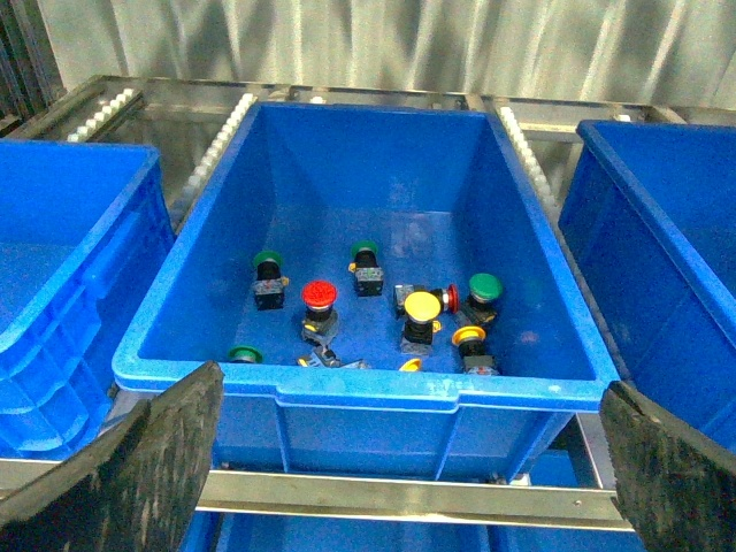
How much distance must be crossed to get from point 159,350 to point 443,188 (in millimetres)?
527

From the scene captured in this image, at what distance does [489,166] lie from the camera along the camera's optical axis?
0.630 metres

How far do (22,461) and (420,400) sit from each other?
0.329 meters

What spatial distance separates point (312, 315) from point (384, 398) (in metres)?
0.250

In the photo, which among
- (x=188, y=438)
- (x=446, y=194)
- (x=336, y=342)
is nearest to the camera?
(x=188, y=438)

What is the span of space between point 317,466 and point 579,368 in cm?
23.9

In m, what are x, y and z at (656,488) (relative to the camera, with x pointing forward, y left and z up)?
(0.085, -0.054, -0.039)

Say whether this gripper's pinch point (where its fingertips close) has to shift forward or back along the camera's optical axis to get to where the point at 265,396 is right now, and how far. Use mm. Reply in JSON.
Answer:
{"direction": "forward", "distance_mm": 215}

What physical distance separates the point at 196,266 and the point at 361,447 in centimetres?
22.1

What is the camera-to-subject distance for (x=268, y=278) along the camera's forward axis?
0.602 metres

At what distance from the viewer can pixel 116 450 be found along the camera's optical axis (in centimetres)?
7.4

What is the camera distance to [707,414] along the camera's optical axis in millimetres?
400

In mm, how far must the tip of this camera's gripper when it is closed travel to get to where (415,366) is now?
430

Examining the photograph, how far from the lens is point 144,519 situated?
0.075 meters

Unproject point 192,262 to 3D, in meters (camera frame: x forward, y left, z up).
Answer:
(0.416, 0.159, 0.018)

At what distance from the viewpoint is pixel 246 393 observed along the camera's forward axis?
31.2 centimetres

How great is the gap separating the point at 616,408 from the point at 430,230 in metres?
0.656

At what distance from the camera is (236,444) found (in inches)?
14.96

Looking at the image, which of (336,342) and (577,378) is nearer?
(577,378)

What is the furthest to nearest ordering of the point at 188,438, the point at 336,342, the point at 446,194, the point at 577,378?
the point at 446,194 > the point at 336,342 > the point at 577,378 > the point at 188,438

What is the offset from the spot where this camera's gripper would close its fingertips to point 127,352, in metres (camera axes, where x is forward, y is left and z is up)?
(0.220, 0.178, -0.028)

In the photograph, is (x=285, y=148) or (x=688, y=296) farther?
(x=285, y=148)

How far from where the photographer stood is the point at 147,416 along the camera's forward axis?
83 millimetres

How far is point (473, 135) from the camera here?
684 mm

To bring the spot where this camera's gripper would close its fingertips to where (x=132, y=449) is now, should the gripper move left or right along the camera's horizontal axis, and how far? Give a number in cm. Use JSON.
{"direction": "left", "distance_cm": 4.9}

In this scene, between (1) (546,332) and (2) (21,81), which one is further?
(2) (21,81)

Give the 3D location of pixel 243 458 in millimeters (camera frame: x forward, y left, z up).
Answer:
(399, 108, -154)
